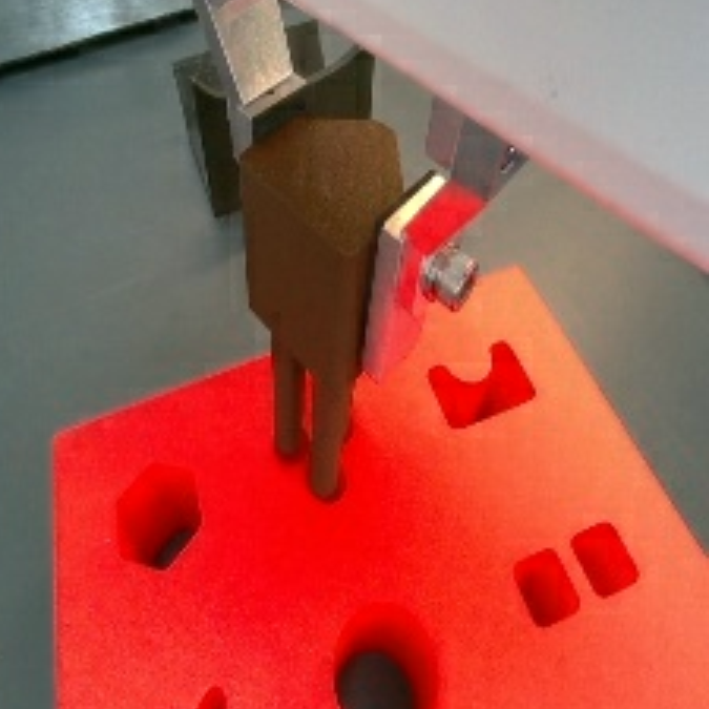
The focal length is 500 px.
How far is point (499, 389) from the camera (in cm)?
23.2
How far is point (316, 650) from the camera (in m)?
0.169
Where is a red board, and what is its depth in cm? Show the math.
Position in the image: (543, 600)
Edges: (58, 530), (688, 530)
Size in the image = 688 - 58 = 630 px
Physical size ≈ 24.0 cm
Depth = focal length * physical size / size in the image = 500 * 24.0 / 630 = 19.0 cm
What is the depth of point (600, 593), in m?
0.190
